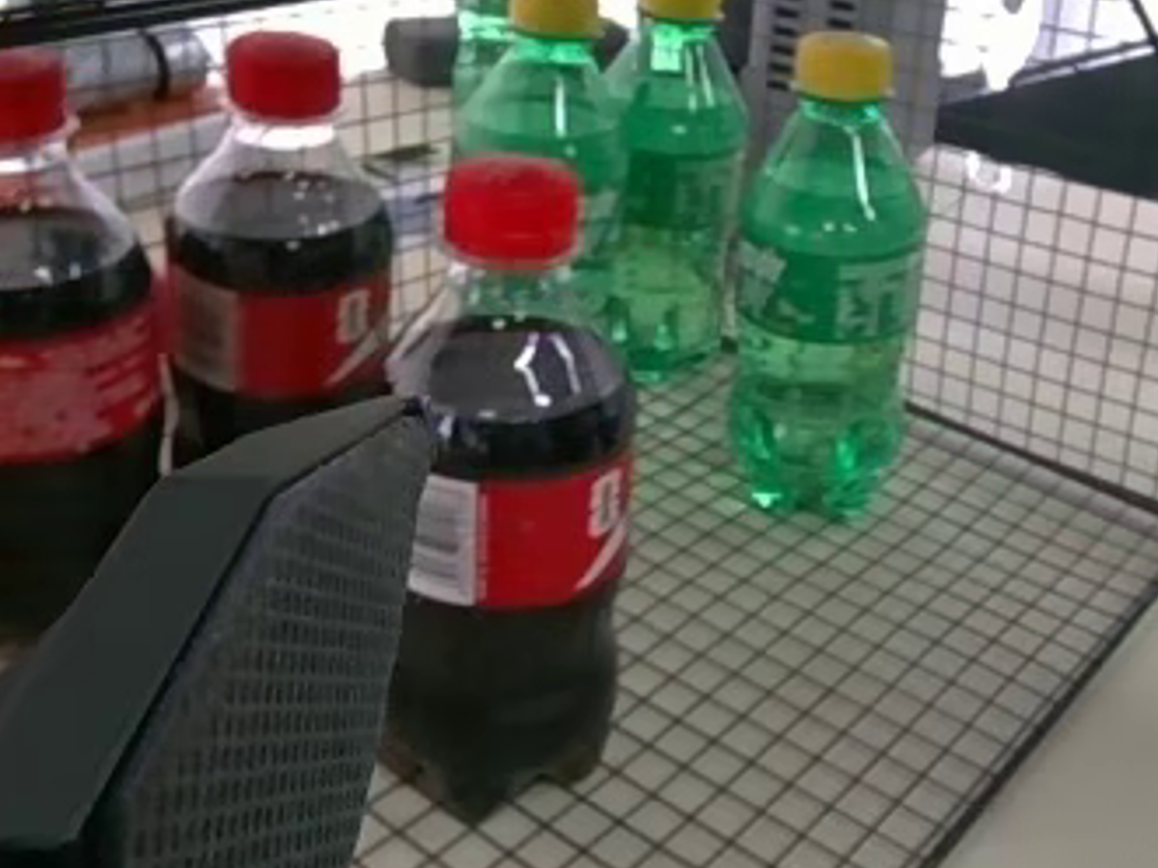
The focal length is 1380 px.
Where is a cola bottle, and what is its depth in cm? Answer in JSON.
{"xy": [281, 229], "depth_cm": 34.2}
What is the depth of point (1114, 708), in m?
0.378
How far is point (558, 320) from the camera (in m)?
0.297
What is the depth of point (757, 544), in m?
0.437
